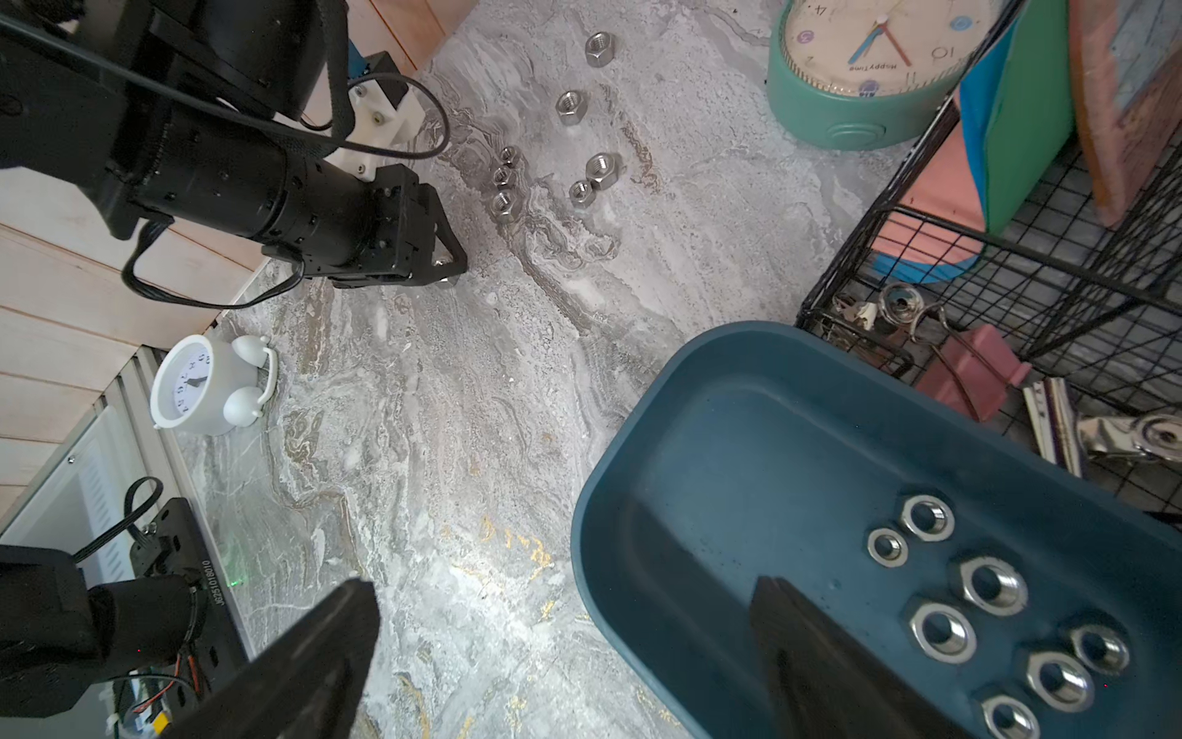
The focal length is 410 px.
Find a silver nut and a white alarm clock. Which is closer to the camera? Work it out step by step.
Silver nut: at (991, 583), depth ≈ 19.8 cm
White alarm clock: at (207, 396), depth ≈ 37.4 cm
Compare the depths: 19.8 < 37.4
Closer to the camera: silver nut
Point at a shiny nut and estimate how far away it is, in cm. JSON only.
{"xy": [580, 191], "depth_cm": 34.2}
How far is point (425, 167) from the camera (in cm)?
41.3
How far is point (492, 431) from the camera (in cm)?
31.2
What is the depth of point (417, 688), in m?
0.281
